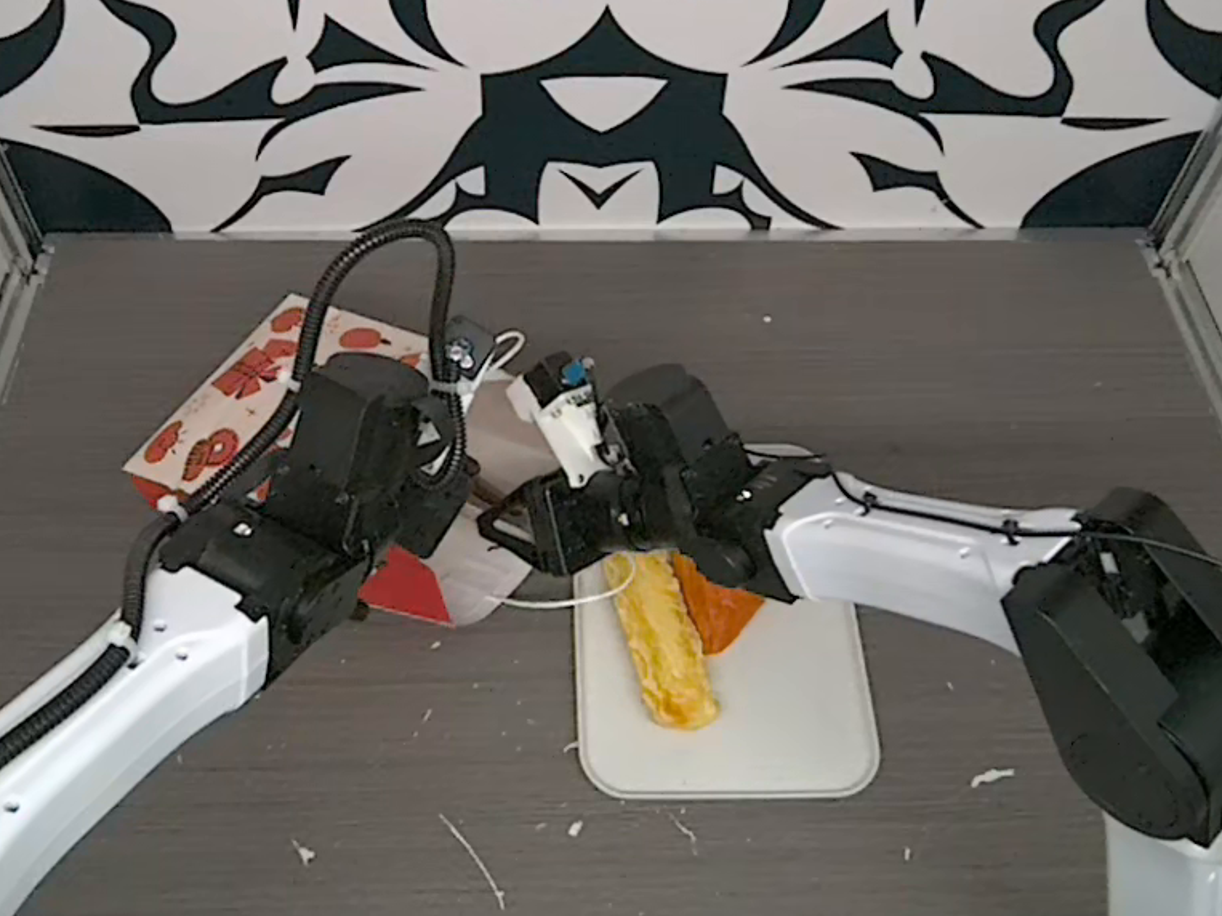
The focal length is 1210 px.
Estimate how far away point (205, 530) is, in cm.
58.9
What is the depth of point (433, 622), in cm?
88.1
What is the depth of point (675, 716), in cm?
88.6
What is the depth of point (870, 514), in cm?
64.6
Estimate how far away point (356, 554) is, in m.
0.621
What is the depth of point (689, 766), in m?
0.885
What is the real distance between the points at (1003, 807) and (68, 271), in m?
0.972
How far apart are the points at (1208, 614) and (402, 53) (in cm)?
82.1
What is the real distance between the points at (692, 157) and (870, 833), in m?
0.646
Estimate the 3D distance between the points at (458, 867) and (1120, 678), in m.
0.504
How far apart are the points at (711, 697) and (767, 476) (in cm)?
24.2
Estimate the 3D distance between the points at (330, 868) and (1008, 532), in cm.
53.3
